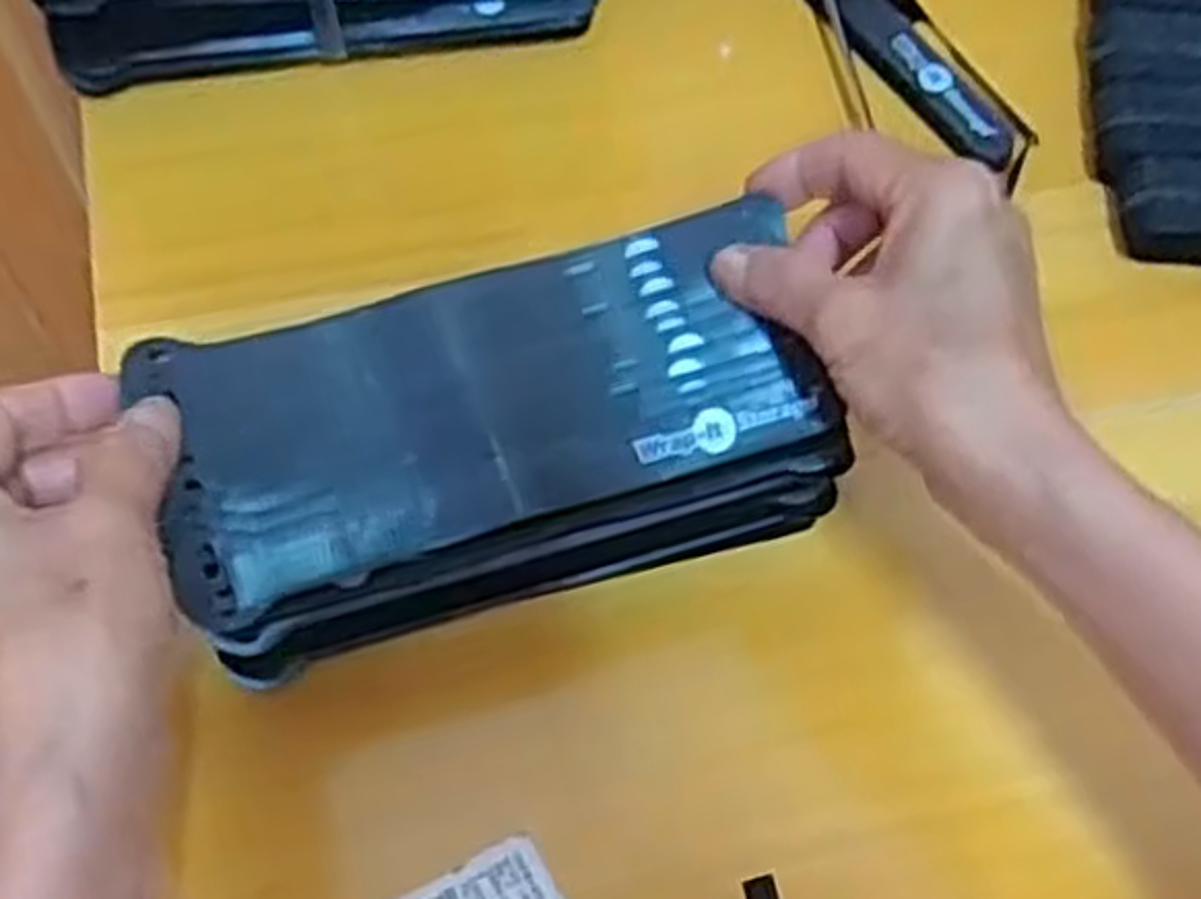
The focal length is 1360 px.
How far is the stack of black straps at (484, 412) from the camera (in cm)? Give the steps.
Opposite edges: (158, 525), (814, 355)
Actual size ≈ 20.7 cm
Size in the image = √((814 − 158)² + (525 − 355)²) = 678 px
Depth = focal length × actual size / size in the image = 1360 × 20.7 / 678 = 41.5 cm
